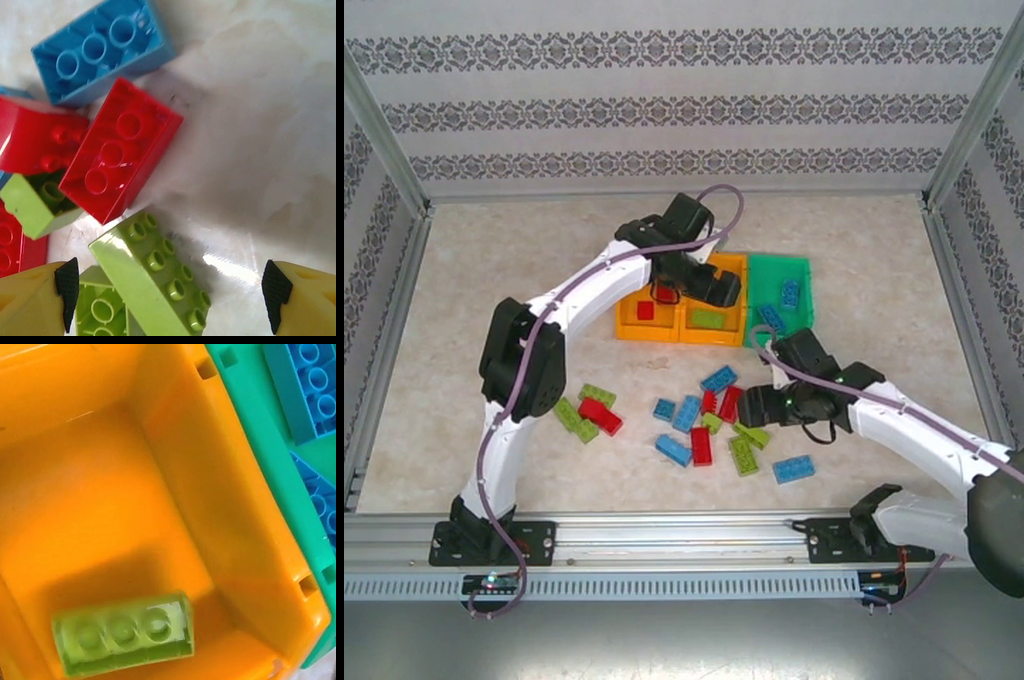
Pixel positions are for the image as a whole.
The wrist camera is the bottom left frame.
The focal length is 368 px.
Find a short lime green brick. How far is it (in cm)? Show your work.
Pixel: (123, 633)
Endpoints: (56, 647), (192, 623)
Span in the image = √((192 − 56)² + (647 − 623)²) = 138 px
Real span ≈ 5.9 cm
Distance = focal length × real span / span in the image = 368 × 5.9 / 138 = 15.7 cm
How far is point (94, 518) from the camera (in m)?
0.193
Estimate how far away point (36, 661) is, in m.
0.163
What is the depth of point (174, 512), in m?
0.204
